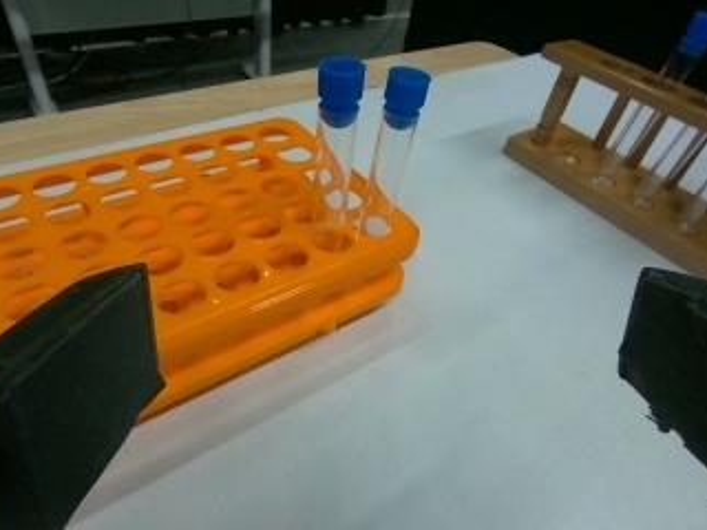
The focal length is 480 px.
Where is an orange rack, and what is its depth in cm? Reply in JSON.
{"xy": [191, 204], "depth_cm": 21.8}
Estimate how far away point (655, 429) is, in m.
0.21
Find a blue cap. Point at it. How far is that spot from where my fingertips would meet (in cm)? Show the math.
Where the fingertips would meet: at (383, 297), depth ≈ 11.4 cm
Blue cap: at (341, 78), depth ≈ 15.6 cm
Forward = object depth − fingertip depth = 15.6 − 11.4 = 4.2 cm
Right of the fingertips ≈ -1.0 cm
Down from the fingertips ≈ -6.8 cm
Distance = √(forward² + right² + down²) = √(4.2² + (-1.0)² + (-6.8)²) = 8.1 cm
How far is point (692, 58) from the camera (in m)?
0.28
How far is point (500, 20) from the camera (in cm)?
119.3
